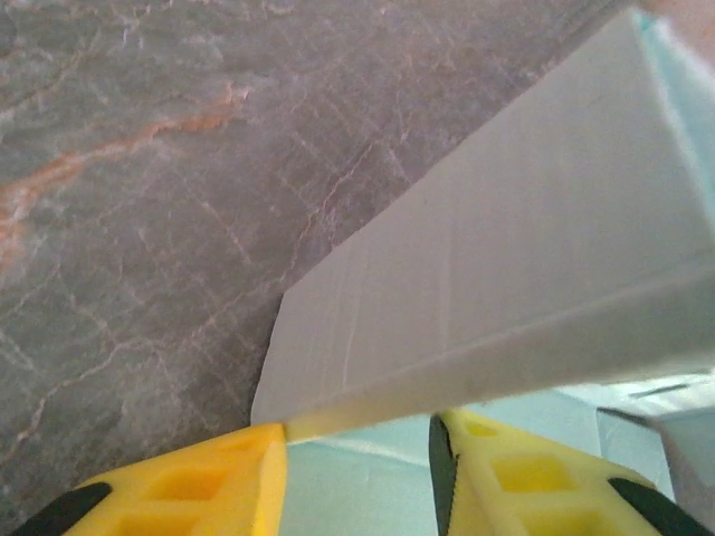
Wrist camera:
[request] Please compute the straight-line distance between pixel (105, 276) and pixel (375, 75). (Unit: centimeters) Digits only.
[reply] 13.7
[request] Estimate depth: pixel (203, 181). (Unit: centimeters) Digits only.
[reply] 12.7
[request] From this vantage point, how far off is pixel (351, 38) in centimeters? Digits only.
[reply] 18.7
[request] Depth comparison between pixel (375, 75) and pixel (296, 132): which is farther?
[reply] pixel (375, 75)
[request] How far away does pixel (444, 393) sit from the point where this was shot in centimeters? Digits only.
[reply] 6.2
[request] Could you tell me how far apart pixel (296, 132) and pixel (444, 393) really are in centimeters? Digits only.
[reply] 11.6
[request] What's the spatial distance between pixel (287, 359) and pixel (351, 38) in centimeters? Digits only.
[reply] 14.7
